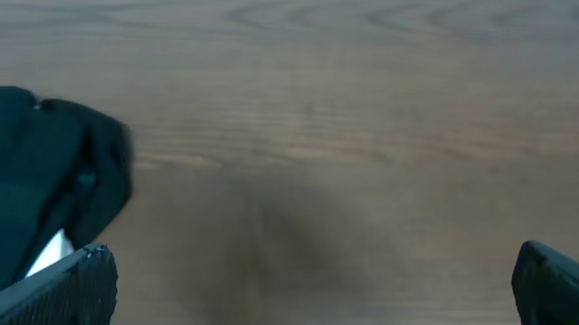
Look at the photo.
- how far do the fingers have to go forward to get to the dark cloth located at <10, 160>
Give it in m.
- 0.188 m.
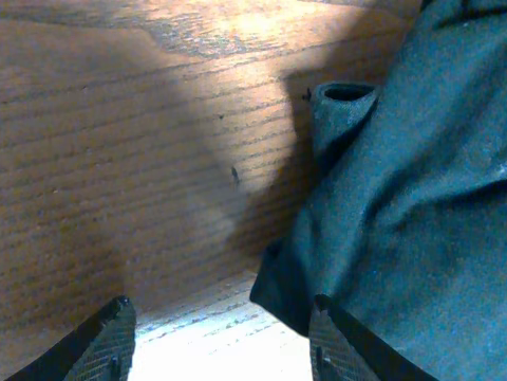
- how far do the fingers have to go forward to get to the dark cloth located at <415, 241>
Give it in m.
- 0.015 m.
